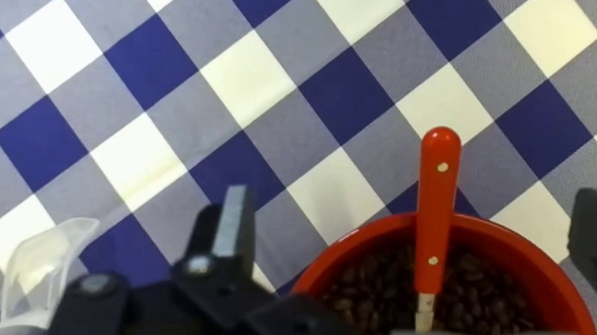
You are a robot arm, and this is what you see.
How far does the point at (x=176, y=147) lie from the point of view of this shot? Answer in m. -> Estimated at 0.344 m.
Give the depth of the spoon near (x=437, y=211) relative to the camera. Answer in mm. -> Roughly 274 mm from the viewpoint.
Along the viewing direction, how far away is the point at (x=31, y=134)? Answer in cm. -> It's about 34.5 cm away.
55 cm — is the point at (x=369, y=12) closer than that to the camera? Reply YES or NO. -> YES
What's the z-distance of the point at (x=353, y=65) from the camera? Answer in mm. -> Around 342 mm.
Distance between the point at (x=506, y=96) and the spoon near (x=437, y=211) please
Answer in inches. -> About 4.3 in.
